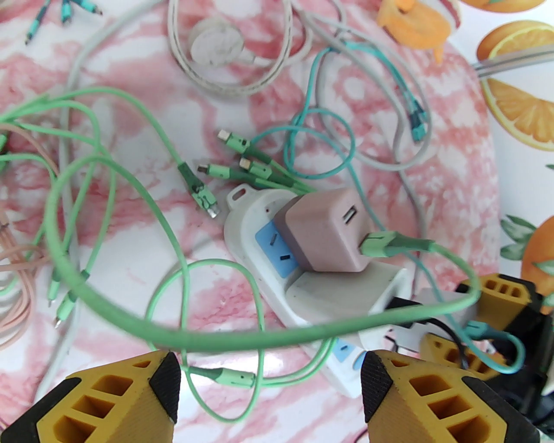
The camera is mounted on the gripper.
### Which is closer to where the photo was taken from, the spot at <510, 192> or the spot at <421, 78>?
the spot at <421, 78>

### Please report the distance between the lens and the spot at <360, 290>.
14.0 cm

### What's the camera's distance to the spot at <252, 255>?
16.4 cm

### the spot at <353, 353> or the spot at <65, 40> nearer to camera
the spot at <65, 40>

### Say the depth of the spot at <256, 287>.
19.4 cm

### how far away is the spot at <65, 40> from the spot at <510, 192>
80.9 cm

